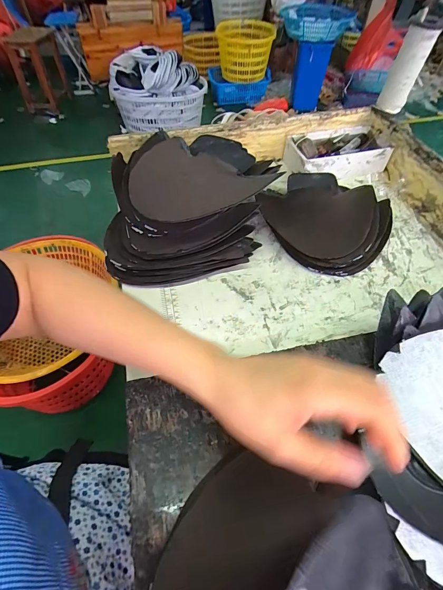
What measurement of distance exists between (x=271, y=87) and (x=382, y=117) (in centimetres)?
188.9

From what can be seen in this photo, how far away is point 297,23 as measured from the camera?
1.911 metres

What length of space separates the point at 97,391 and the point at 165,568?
94.1 cm

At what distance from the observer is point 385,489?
10.25 inches

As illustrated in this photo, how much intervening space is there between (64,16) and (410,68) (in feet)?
5.360

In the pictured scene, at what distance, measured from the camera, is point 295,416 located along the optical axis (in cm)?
21.5

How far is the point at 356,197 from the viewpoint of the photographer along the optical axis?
52.9cm

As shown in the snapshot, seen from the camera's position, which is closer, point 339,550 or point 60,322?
point 339,550

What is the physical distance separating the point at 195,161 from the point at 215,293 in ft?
0.638

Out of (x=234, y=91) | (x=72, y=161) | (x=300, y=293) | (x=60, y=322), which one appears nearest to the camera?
(x=60, y=322)

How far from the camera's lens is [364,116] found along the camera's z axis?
2.026 ft

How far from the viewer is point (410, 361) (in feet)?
1.026

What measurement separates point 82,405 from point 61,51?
184.8 centimetres

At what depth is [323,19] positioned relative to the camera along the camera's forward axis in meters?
1.882

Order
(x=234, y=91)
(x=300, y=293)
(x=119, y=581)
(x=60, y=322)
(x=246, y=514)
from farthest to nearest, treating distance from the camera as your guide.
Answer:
(x=234, y=91) → (x=300, y=293) → (x=119, y=581) → (x=60, y=322) → (x=246, y=514)

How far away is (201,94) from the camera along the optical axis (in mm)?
1585

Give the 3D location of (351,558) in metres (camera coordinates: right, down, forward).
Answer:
(0.085, 0.172, 0.202)

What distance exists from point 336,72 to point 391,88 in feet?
7.297

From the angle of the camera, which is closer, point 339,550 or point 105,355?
point 339,550

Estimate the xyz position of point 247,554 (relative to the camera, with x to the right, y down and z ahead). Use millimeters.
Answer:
(19, 191, 228)

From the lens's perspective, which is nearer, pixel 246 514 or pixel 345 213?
pixel 246 514

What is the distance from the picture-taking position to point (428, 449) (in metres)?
0.275

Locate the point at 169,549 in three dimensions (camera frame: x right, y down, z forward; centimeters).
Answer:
(-4.0, 19.7, 24.0)
